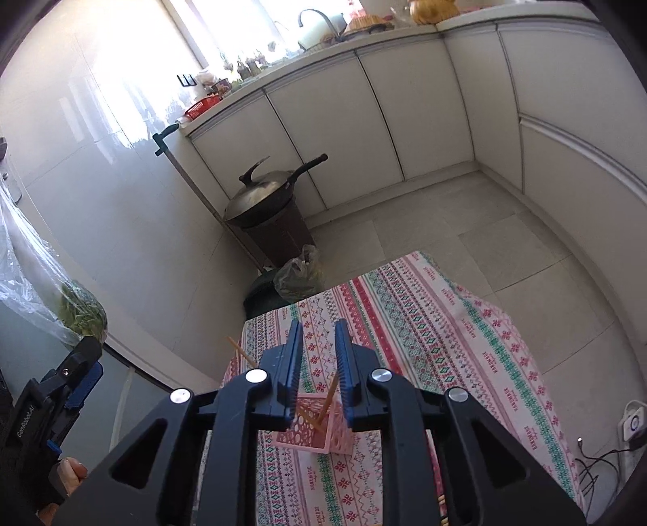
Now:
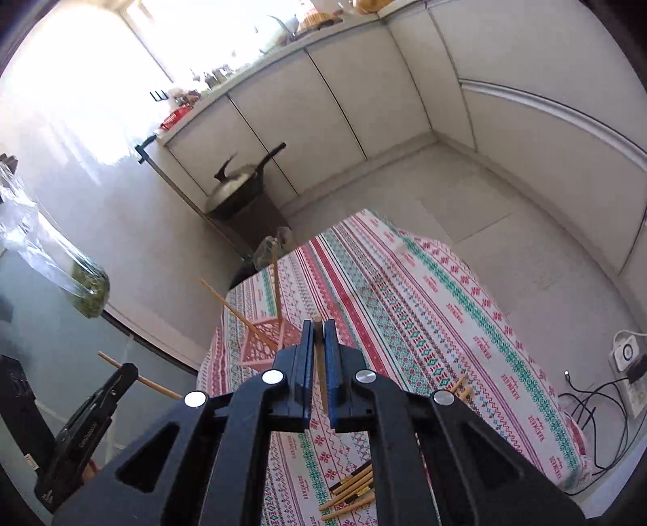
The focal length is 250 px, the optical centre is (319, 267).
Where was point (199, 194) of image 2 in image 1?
[219, 195]
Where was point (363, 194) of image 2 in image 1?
[399, 219]
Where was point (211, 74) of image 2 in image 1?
[245, 64]
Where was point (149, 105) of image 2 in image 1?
[176, 90]
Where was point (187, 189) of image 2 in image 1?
[207, 188]
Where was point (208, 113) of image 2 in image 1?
[238, 107]
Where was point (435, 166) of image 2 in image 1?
[476, 198]
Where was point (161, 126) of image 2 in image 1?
[185, 114]
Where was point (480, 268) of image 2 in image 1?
[517, 323]
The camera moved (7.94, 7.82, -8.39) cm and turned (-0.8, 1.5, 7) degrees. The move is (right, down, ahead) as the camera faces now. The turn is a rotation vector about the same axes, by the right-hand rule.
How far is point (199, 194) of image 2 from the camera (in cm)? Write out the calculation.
Match in image 1: (219, 195)
Lens distortion: too large to triangulate
Estimated depth ~ 112.0 cm
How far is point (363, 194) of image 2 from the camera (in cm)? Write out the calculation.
Match in image 1: (399, 219)
Lens distortion: small
Corrected for the turn = (399, 219) rotated by (0.8, -1.5, -7) degrees = (385, 207)
Shift in x = 385 - 363 = 22 px
Pixels from centre = 385 - 319 = 66 px
Depth = (focal length * move right - pixels from centre * move ahead) / shift = (250 * 7.94 - 66 * (-8.39)) / 22 = (1985 - (-553.74)) / 22 = 2538.74 / 22 = 115.4 cm
